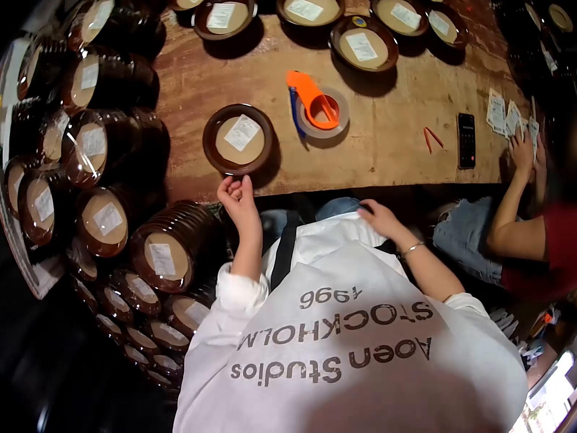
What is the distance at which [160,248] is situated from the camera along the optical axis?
38.5 centimetres

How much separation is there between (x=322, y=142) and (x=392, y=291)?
37.3cm

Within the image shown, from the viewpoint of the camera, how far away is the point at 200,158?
0.502 m

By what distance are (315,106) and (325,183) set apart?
18.3cm

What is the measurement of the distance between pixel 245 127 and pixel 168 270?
1.095 ft

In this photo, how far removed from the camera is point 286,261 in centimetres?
39.9

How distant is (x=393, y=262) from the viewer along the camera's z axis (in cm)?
35.6

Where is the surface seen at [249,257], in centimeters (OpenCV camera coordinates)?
(-6.7, 6.9, 37.1)

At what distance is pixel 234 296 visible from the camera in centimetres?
33.8

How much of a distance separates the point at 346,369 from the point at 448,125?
62.4 centimetres

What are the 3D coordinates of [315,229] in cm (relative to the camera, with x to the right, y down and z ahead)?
(5.7, 2.8, 46.4)

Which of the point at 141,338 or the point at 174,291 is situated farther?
the point at 141,338

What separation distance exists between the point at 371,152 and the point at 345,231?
21.2cm

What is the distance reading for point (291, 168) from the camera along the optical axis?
20.08 inches

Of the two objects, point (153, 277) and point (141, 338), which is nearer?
point (153, 277)

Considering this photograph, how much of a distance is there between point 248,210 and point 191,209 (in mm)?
158

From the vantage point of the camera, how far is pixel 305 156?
49.9cm

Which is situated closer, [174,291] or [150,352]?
[174,291]

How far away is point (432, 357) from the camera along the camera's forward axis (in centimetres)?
13.6

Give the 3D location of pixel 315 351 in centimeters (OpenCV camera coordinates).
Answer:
(2.4, 12.9, 18.1)

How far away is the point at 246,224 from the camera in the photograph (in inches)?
14.64
